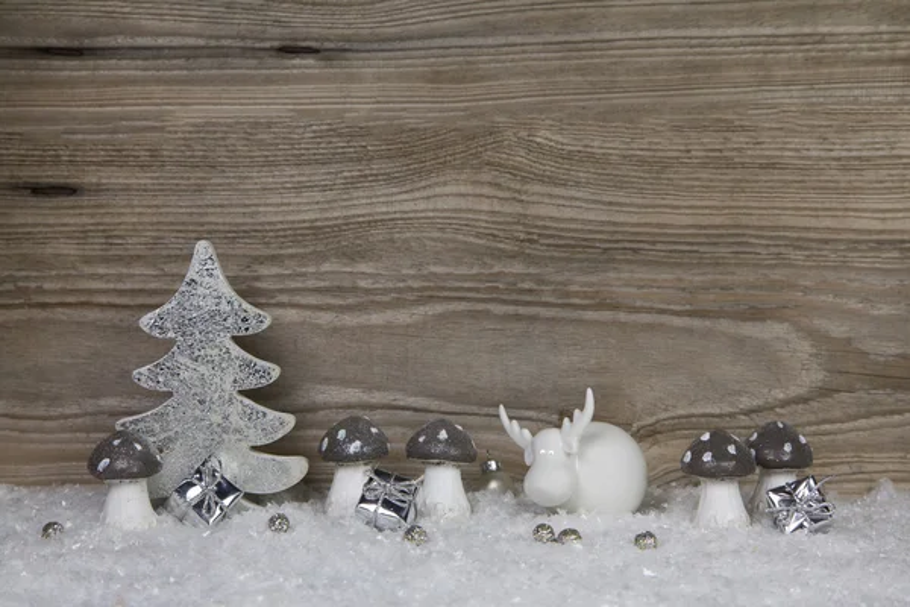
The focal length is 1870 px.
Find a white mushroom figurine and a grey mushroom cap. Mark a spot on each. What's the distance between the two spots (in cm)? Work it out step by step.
White mushroom figurine: pixel (442, 469), depth ≈ 108.6 cm
Grey mushroom cap: pixel (718, 457), depth ≈ 104.1 cm
Difference in the image plane ≈ 15.4 cm
Depth difference = 108.6 − 104.1 = 4.5 cm
Total distance = √(difference in the image plane² + depth difference²) = √(15.4² + 4.5²) = 16.0 cm
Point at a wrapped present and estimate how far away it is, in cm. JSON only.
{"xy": [203, 495], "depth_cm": 107.2}
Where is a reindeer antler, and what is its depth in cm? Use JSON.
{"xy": [578, 424], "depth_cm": 106.1}
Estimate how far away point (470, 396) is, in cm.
117.7
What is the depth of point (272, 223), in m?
1.18
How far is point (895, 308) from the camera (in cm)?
114.1
